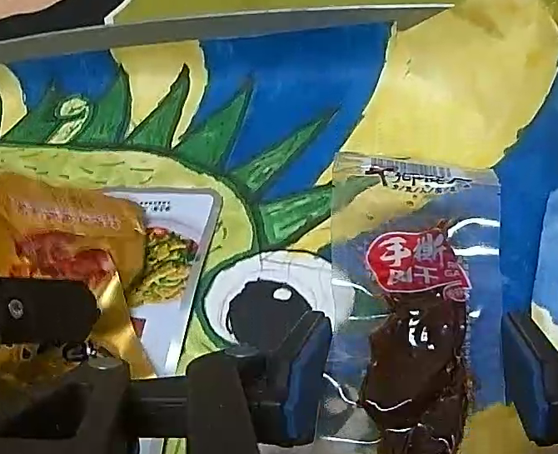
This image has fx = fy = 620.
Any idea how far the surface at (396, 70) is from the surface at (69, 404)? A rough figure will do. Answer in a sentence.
It's about 233 mm.
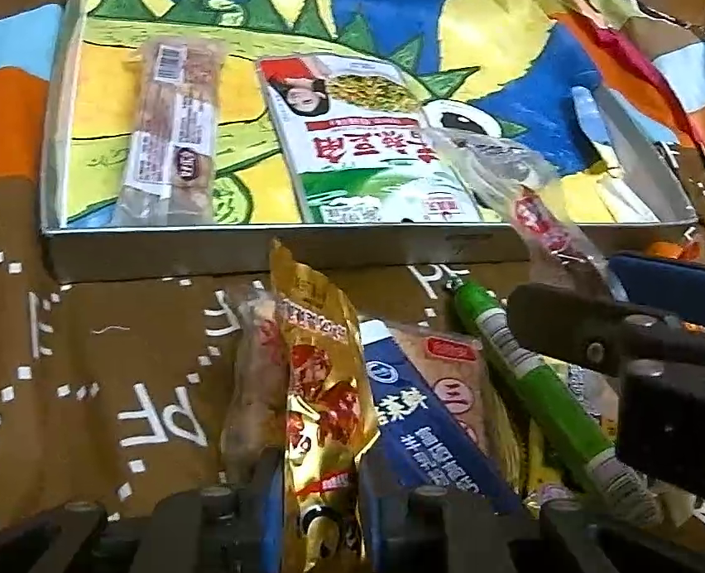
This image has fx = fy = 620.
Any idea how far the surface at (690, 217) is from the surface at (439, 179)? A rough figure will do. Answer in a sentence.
It's about 160 mm.
